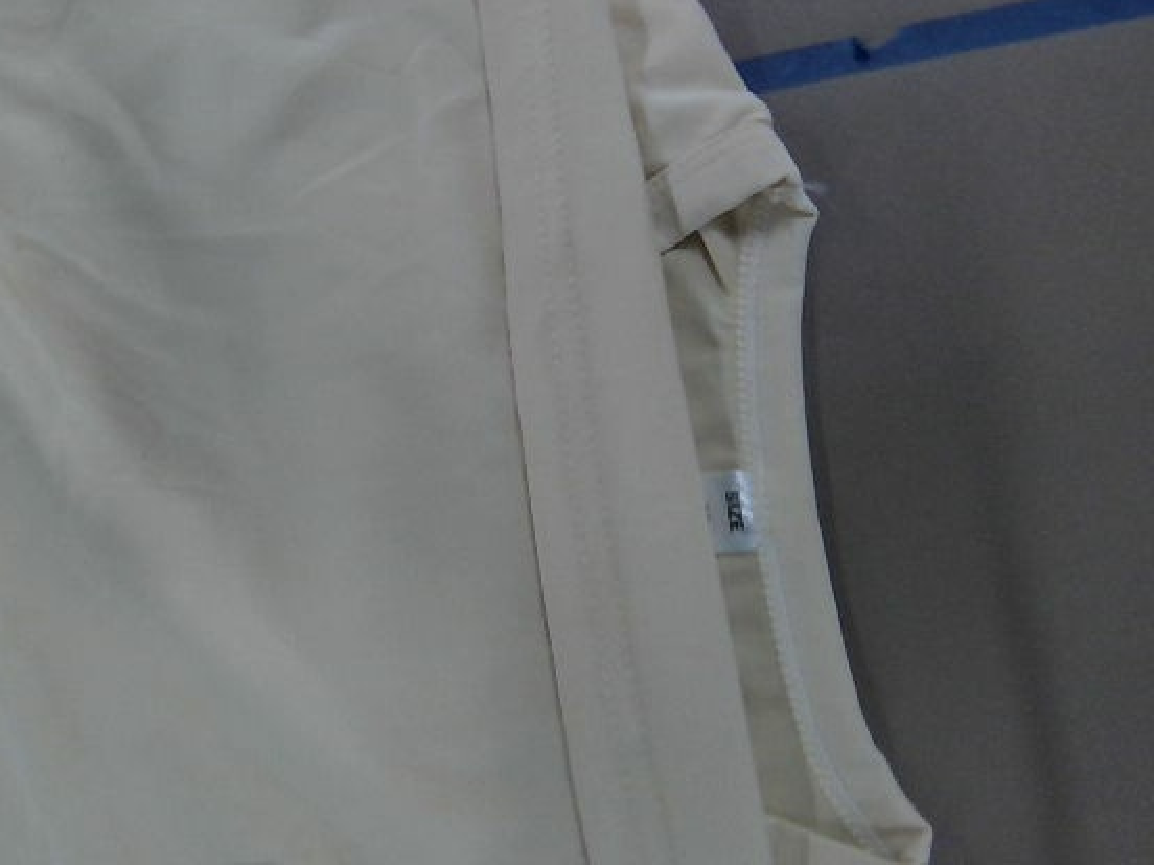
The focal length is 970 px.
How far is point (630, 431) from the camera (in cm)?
24.3
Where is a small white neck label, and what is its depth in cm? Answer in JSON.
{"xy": [728, 504], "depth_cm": 24.1}
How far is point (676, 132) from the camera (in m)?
0.249
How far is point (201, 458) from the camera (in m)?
0.270
